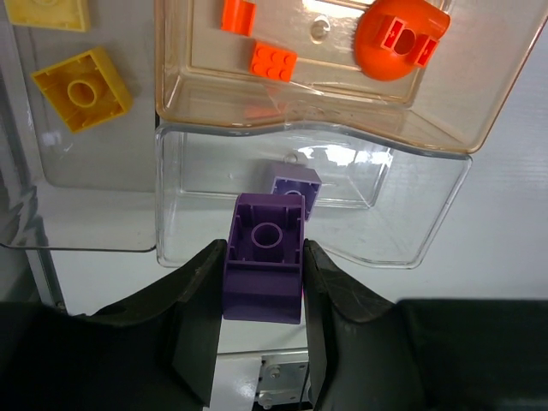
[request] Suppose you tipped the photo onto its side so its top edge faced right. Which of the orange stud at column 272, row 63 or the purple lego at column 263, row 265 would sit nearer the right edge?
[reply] the orange stud
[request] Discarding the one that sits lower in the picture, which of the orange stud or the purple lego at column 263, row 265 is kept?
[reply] the orange stud
